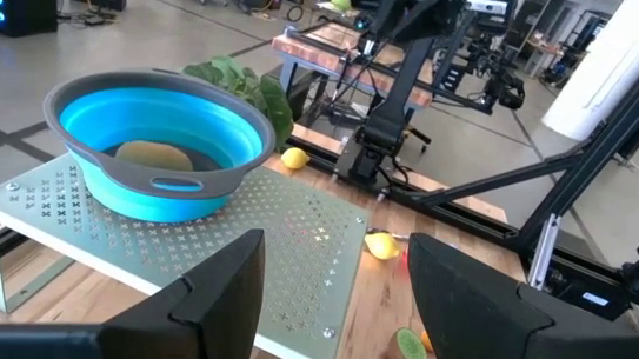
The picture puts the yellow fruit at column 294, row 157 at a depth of 779 mm.
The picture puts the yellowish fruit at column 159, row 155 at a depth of 395 mm.
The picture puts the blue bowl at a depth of 420 mm.
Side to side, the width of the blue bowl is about 168 mm.
